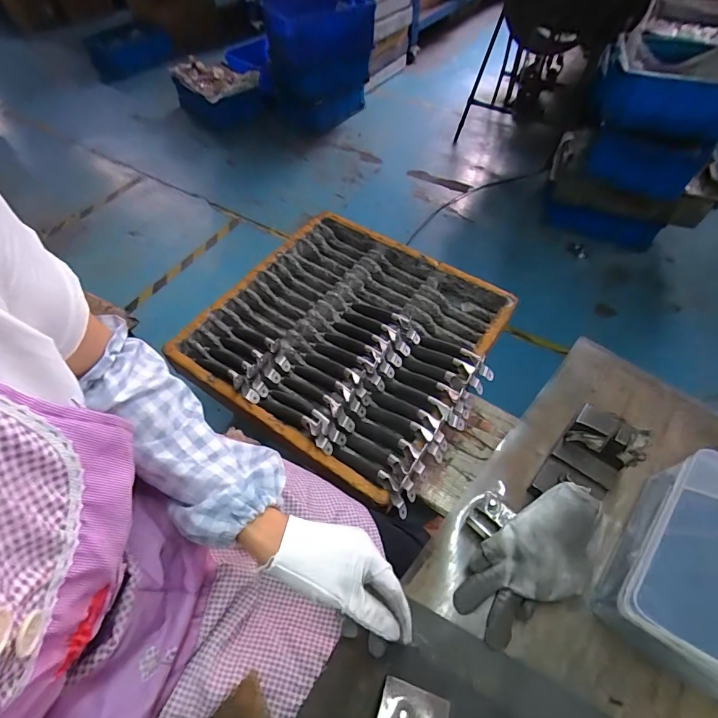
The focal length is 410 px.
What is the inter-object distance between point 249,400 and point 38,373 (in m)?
0.538

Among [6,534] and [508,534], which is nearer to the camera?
[6,534]

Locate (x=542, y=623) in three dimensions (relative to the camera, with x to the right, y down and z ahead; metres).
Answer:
(0.170, 0.244, 0.380)

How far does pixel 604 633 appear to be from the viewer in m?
0.375

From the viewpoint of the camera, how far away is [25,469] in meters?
0.222

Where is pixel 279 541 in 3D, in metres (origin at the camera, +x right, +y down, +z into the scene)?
(-0.064, 0.147, 0.332)

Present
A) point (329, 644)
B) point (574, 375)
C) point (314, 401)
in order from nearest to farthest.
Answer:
1. point (329, 644)
2. point (574, 375)
3. point (314, 401)

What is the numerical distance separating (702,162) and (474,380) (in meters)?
1.491

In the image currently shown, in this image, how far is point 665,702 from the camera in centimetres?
34.9

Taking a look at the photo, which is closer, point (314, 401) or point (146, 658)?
point (146, 658)

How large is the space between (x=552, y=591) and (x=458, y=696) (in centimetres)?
11.8

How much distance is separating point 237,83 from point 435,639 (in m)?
2.636

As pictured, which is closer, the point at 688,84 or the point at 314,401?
the point at 314,401

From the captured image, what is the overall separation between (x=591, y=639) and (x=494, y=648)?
0.091 metres

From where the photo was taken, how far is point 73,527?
0.244m

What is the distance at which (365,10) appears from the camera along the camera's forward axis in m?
1.890

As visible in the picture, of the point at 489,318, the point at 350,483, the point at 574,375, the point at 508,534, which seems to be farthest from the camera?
the point at 489,318

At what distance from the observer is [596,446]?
420mm

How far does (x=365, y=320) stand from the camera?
895mm

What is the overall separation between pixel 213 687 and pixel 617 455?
0.452 meters

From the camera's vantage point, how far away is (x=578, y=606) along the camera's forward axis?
1.275 feet

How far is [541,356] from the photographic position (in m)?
1.488

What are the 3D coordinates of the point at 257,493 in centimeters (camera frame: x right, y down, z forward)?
(-8.5, 11.3, 34.6)
